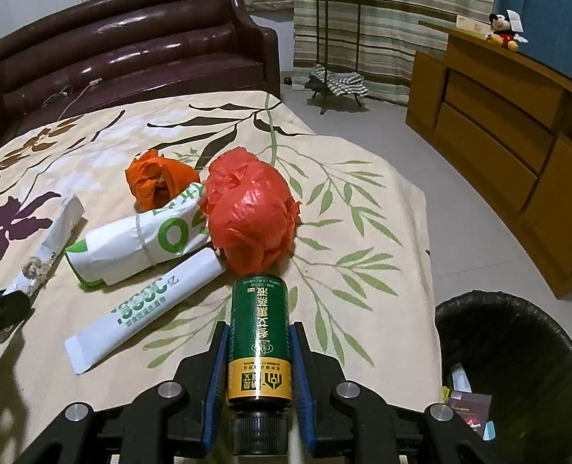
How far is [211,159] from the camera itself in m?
0.250

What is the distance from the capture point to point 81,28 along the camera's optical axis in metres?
1.378

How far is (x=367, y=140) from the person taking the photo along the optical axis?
158.0cm

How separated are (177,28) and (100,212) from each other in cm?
212.7

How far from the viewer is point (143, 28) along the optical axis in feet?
5.172

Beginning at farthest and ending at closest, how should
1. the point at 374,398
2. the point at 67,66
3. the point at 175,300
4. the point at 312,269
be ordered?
the point at 67,66
the point at 312,269
the point at 175,300
the point at 374,398

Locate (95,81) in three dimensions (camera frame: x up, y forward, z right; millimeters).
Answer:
(982, 1491, -1159)

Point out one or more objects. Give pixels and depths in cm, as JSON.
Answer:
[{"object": "black-lined waste bin", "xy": [459, 303], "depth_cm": 28.4}, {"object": "green bottle", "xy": [260, 359], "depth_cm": 9.6}, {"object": "white-and-green paper bag", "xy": [136, 243], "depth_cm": 15.0}, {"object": "wooden dresser", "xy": [510, 134], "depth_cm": 95.8}, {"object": "white tube", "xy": [144, 305], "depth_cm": 13.5}, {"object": "plant stand", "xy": [335, 34], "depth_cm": 173.0}]

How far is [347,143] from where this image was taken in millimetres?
270

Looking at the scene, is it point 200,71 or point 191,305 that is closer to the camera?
point 191,305

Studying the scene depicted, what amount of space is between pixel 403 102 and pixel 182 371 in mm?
2306

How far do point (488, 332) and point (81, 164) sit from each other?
1.579ft

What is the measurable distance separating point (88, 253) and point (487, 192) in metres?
1.471

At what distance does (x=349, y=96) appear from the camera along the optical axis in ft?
6.345

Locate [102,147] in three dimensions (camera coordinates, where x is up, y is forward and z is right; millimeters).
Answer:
(103, 303, -209)

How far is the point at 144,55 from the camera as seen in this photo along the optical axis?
1603 mm

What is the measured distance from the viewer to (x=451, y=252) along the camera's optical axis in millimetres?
990

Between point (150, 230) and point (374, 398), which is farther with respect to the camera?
point (150, 230)
